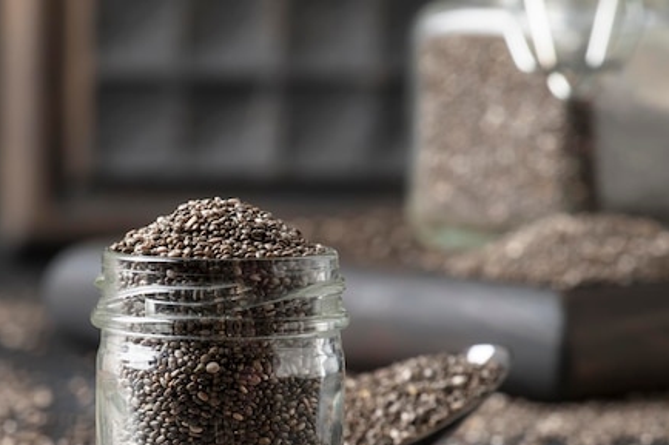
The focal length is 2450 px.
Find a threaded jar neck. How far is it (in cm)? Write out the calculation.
Location: (221, 296)
Edge pixels: (100, 296), (341, 296)
Apparent size = 341 - 100 = 241 px
Actual size: about 5.0 cm
Depth = focal length * actual size / apparent size = 2450 * 5.0 / 241 = 50.8 cm
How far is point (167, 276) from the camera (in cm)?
50.6
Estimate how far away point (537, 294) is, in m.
0.658
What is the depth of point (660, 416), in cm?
65.3
